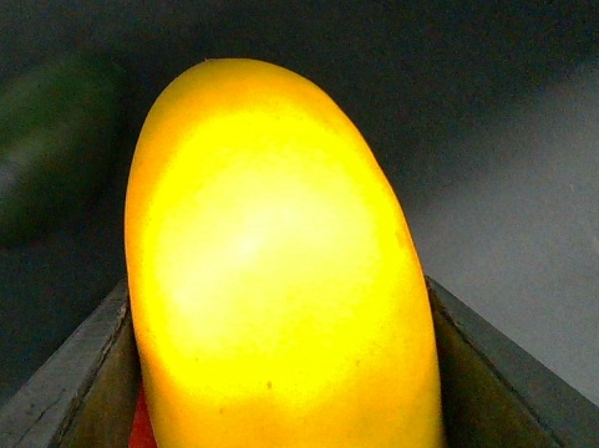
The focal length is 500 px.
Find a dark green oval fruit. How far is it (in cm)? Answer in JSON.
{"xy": [31, 166], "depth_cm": 20.8}
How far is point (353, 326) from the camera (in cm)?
7.2
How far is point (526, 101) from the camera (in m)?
0.215
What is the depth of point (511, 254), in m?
0.203
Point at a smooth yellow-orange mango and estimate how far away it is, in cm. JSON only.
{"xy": [267, 273], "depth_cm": 7.2}
